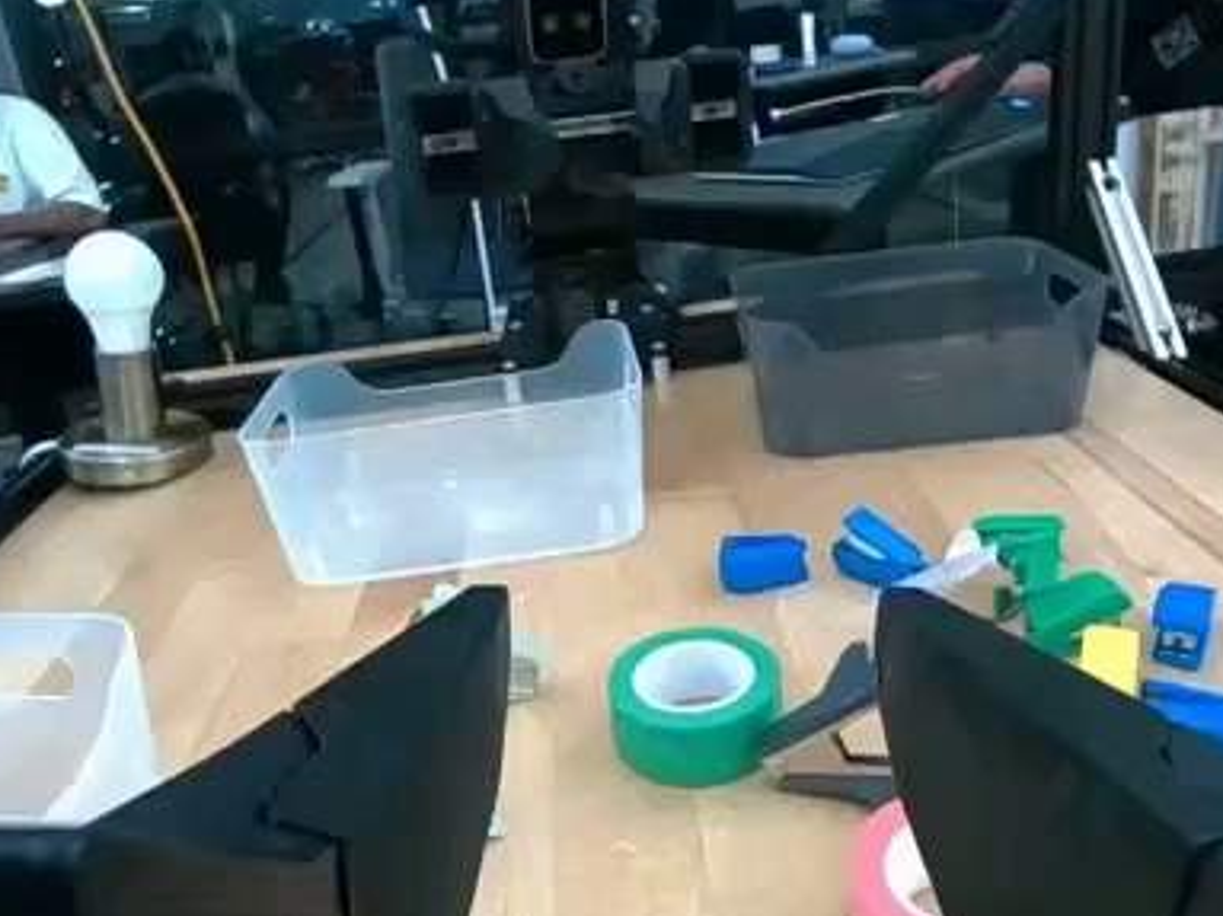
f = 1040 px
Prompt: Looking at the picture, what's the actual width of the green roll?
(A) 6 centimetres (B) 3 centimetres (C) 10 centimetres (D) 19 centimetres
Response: A

